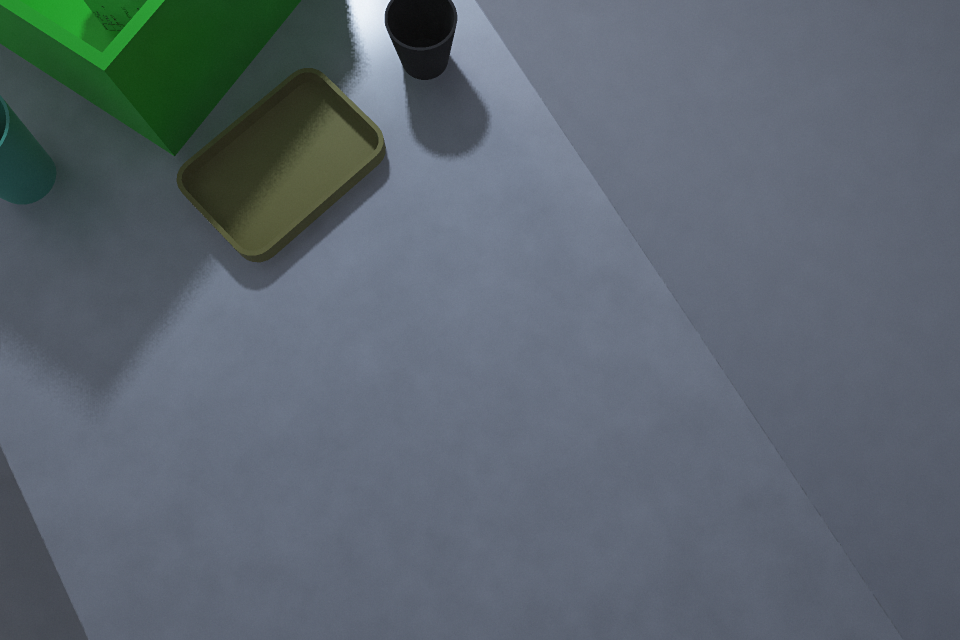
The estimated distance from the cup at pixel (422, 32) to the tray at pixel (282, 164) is two hundred ten millimetres.
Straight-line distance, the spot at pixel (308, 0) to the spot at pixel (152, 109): two hundred thirty-three millimetres.
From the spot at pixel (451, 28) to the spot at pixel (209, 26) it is two hundred thirty-nine millimetres.
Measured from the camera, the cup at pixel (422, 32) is eight hundred eighty millimetres away.
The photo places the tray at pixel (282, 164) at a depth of eight hundred fifty-three millimetres.
